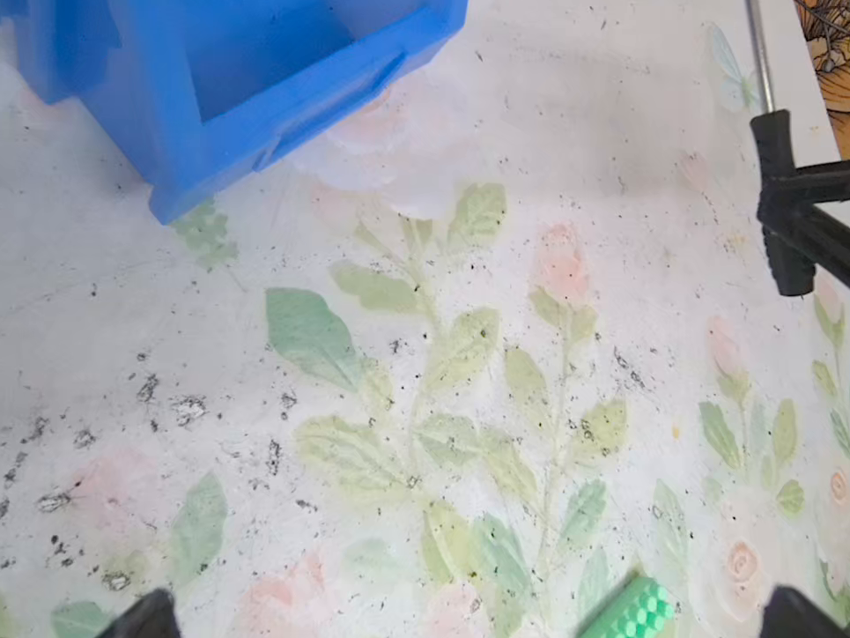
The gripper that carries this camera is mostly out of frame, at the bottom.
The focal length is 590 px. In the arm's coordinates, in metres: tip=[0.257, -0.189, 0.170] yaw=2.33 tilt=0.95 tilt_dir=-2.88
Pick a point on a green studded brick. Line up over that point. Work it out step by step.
Green studded brick: pixel (632, 615)
Spot straight below the gripper: (228, 564)
Gap right in the image ≈ 0.201 m
Gap up in the image ≈ -0.032 m
Image right, in the arm's axes = (cos(yaw), sin(yaw)) = (cos(2.33), sin(2.33)) = (-0.688, 0.725)
Image up, in the arm's axes = (-sin(yaw), cos(yaw)) = (-0.725, -0.688)
Move = gap right × image right + gap up × image up = 0.201 × (-0.688, 0.725) + (-0.032) × (-0.725, -0.688) = (-0.115, 0.168) m
Target = tip + move = (0.257, -0.189) + (-0.115, 0.168) = (0.142, -0.021) m
Length of the move = √((-0.115)² + 0.168²) = 0.204 m
Lined up already (within 0.02 m)? 0.204 ≥ 0.02, so no
